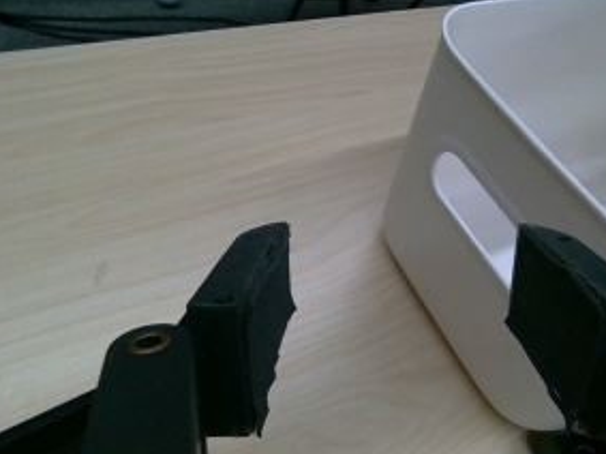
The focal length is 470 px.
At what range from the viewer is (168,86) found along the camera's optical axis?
37.9 cm

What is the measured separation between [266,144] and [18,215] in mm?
160

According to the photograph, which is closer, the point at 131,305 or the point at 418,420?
the point at 418,420

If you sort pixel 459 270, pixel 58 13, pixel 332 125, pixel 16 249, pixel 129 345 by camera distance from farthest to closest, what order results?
pixel 58 13, pixel 332 125, pixel 16 249, pixel 459 270, pixel 129 345

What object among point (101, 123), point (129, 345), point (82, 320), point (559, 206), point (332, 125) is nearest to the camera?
point (129, 345)

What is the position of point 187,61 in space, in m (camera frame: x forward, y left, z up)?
(0.401, 0.093, 0.137)

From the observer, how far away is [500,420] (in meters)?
0.240

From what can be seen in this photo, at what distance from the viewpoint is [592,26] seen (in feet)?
0.847

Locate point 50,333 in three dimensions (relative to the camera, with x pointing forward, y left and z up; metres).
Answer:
(0.253, 0.127, -0.054)

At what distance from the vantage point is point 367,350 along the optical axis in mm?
260

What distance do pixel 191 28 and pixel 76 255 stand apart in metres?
1.438

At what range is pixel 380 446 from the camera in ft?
0.751

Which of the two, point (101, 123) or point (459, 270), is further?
point (101, 123)

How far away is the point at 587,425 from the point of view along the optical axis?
6.1 cm

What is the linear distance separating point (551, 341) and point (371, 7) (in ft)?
5.606

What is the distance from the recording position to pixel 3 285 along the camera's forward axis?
0.267m

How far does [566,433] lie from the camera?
0.215m

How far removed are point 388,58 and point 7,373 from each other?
37.7 cm

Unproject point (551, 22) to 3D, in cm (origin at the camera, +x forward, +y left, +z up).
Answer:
(24.0, -13.6, 11.2)

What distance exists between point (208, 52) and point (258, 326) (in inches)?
14.66

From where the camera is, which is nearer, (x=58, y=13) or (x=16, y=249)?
(x=16, y=249)

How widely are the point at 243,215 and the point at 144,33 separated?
4.595 ft

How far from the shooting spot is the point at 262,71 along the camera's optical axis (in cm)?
40.4
